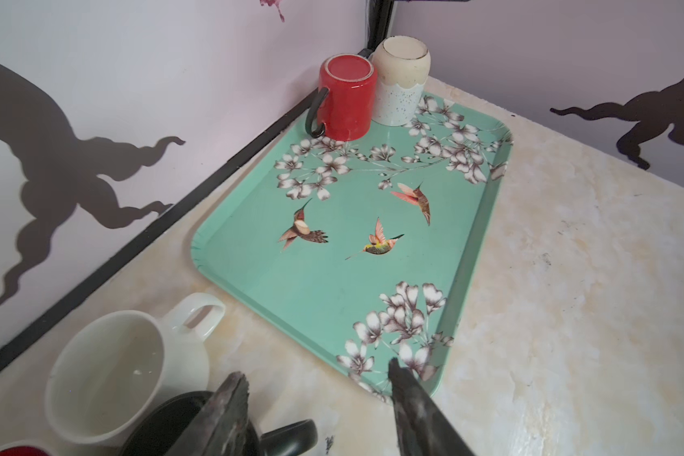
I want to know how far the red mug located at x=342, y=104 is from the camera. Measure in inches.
Its depth is about 15.3 in.

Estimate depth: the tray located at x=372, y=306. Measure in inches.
Looks like 12.1 in.

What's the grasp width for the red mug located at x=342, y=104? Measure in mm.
It's about 84 mm across.

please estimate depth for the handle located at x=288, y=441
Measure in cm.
The depth is 17.9 cm.

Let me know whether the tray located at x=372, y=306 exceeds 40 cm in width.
no

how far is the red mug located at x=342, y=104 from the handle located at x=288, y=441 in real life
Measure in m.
Approximately 0.369 m.

